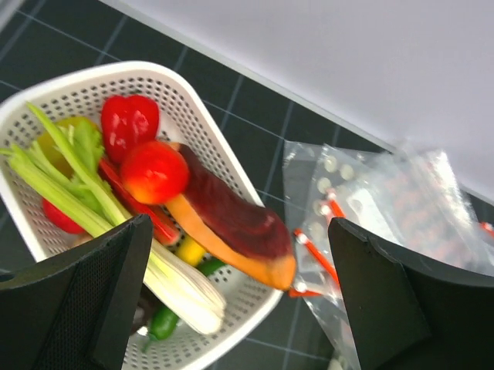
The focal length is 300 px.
Based on the image, is the tomato located at x=154, y=170 less than 3 centimeters across?
Options: Yes | No
Answer: No
In the wrist camera image, does the orange-and-maroon slice located at x=231, y=223 need to be moved right or left to be at the red pepper located at x=129, y=119?
Options: right | left
Answer: left
Horizontal direction for moving the tomato located at x=154, y=170 to the orange-and-maroon slice located at x=231, y=223? (left/right)
Options: left | right
Answer: right
